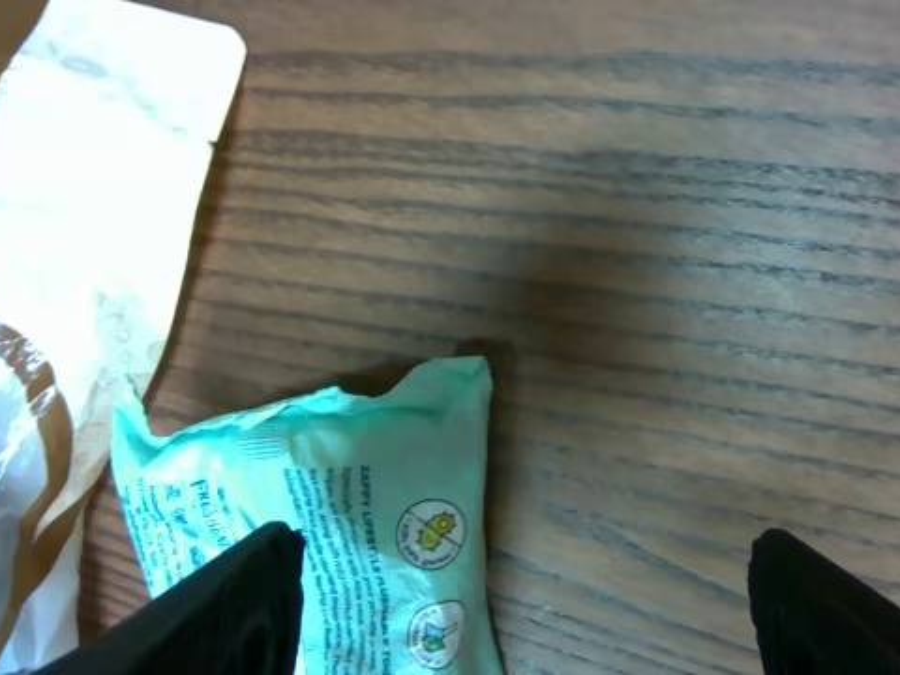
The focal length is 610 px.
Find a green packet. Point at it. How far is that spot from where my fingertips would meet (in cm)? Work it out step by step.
Where the fingertips would meet: pixel (540, 557), depth ≈ 9.5 cm
Green packet: pixel (357, 467), depth ≈ 11.0 cm
Forward = object depth - fingertip depth = 11.0 - 9.5 = 1.5 cm
Right of the fingertips ≈ -3.3 cm
Down from the fingertips ≈ -1.1 cm
Distance = √(forward² + right² + down²) = √(1.5² + (-3.3)² + (-1.1)²) = 3.8 cm
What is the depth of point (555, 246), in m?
0.132
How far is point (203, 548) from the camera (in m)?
0.116
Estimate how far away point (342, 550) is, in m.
0.112
